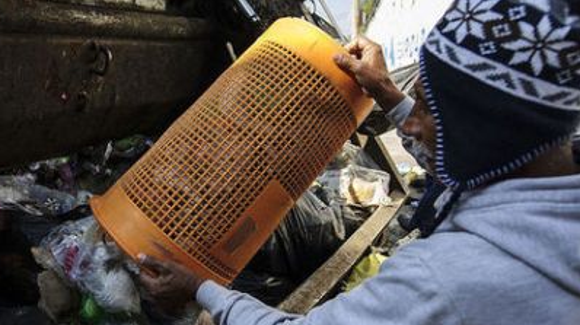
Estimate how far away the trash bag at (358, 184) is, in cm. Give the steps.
Endpoints: (318, 179), (389, 191)
True span ≈ 40.2 cm
Span in pixels = √((389 − 318)² + (191 − 179)²) = 72 px
Focal length ≈ 620 px
Depth = focal length × true span ÷ span in pixels = 620 × 40.2 ÷ 72 = 346.2 cm
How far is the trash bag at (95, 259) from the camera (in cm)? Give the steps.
Endpoints: (60, 224), (134, 313)
True span ≈ 29.2 cm
Span in pixels = √((134 − 60)² + (313 − 224)²) = 116 px
Depth = focal length × true span ÷ span in pixels = 620 × 29.2 ÷ 116 = 156.1 cm
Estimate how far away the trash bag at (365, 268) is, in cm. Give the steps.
Endpoints: (343, 291), (382, 252)
True span ≈ 24.9 cm
Span in pixels = √((382 − 343)² + (291 − 252)²) = 55 px
Depth = focal length × true span ÷ span in pixels = 620 × 24.9 ÷ 55 = 280.7 cm
